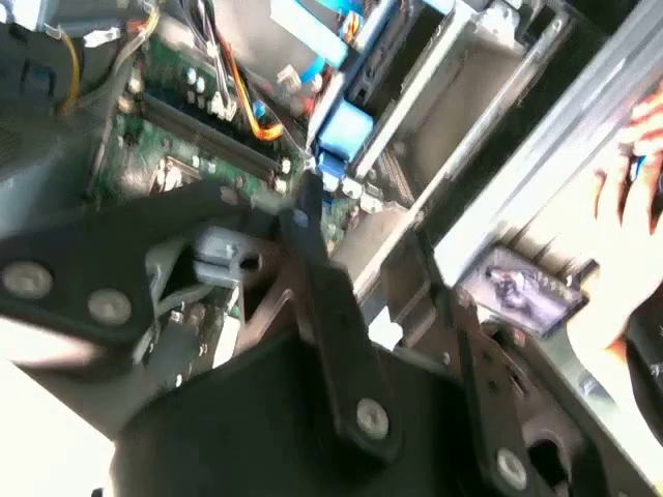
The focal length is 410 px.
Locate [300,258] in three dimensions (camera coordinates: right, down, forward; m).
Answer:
(-0.007, 0.003, 0.094)

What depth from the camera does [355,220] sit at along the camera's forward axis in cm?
41.7

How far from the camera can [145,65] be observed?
347 millimetres

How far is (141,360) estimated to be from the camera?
0.225ft

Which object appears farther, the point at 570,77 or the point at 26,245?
the point at 570,77

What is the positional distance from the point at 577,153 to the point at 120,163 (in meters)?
0.450

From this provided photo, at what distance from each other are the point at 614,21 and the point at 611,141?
0.824ft

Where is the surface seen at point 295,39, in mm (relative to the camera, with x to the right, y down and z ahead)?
(-30, -179, 353)

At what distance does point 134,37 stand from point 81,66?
4.8 cm

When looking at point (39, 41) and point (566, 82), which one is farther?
point (39, 41)

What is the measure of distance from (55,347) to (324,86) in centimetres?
27.3

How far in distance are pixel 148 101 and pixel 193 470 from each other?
350mm

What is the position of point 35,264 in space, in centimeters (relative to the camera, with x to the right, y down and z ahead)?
(-4.7, 0.3, 6.5)

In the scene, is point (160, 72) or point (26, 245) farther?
point (160, 72)

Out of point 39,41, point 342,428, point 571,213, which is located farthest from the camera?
point 571,213

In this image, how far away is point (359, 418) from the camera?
0.063 m

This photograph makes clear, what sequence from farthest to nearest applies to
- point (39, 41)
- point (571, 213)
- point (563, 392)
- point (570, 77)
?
point (571, 213) → point (39, 41) → point (570, 77) → point (563, 392)

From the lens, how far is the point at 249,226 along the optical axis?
0.331 feet

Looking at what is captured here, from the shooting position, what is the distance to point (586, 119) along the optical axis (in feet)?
1.279

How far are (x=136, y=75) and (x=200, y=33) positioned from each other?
91 mm

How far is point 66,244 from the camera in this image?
71mm

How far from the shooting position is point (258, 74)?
367 millimetres

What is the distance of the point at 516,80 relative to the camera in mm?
215
